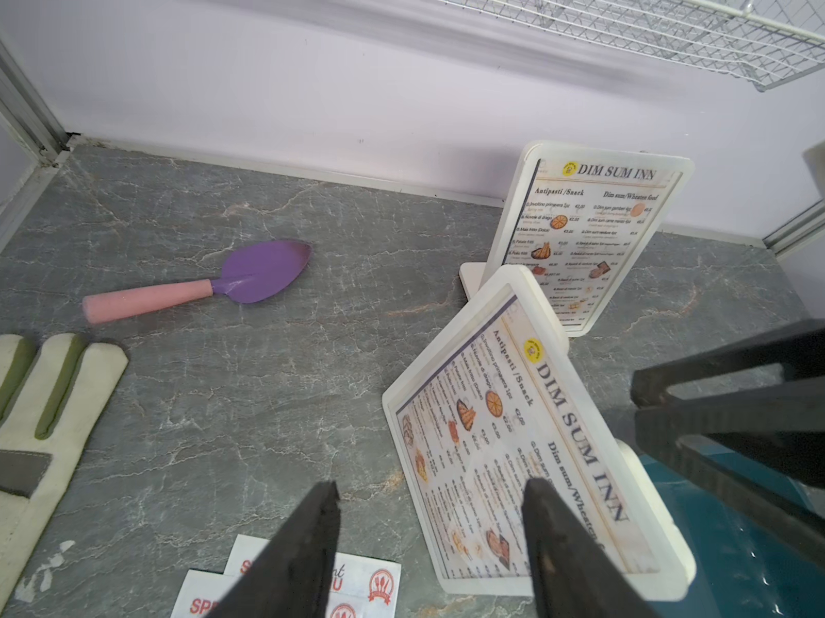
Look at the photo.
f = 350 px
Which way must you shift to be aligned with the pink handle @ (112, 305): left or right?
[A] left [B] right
[A] left
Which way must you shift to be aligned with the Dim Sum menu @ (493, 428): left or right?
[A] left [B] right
[B] right
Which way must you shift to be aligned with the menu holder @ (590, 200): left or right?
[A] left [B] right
[B] right
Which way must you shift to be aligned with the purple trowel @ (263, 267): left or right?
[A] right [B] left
[B] left
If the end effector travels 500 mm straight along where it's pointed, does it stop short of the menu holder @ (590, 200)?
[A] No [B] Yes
[A] No
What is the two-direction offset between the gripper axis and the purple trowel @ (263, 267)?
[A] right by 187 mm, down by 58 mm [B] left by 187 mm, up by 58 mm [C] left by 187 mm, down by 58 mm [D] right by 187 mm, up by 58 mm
[C] left by 187 mm, down by 58 mm
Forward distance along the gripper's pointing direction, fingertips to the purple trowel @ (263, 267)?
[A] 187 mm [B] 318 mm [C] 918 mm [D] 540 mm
[B] 318 mm
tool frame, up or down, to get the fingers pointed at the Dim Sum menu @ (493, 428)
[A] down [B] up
[A] down
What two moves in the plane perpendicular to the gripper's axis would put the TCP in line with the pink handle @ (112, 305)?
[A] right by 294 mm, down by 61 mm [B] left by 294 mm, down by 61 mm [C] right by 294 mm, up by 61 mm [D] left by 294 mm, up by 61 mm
[B] left by 294 mm, down by 61 mm
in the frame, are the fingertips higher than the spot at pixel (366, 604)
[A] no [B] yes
[B] yes
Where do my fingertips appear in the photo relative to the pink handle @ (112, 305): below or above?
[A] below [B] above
[A] below
